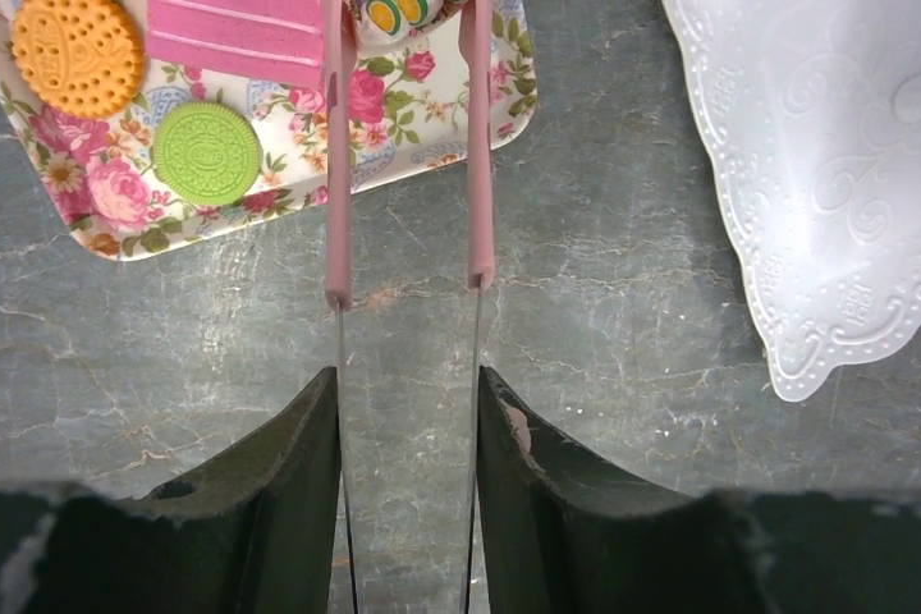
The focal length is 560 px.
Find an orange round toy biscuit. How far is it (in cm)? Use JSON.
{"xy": [77, 45], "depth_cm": 21.4}
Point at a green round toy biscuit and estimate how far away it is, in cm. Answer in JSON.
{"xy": [205, 150], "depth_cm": 23.6}
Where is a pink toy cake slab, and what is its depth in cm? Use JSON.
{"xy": [253, 39], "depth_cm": 20.9}
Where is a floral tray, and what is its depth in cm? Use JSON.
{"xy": [125, 218], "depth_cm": 24.9}
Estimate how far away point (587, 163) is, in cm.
27.2
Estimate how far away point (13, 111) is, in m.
0.217
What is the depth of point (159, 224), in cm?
25.1
